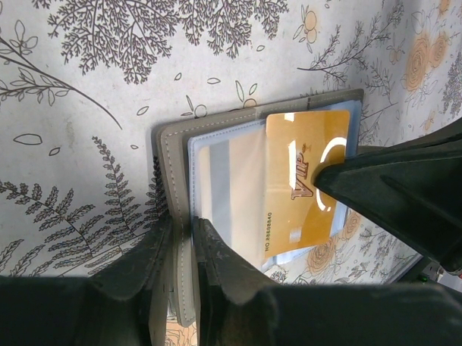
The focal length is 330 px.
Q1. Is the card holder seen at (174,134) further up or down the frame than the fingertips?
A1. up

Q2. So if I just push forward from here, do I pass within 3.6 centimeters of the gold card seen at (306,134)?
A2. no

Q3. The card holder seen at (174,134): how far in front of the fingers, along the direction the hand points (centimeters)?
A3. 2.2

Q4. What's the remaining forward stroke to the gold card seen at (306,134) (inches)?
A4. 2.1

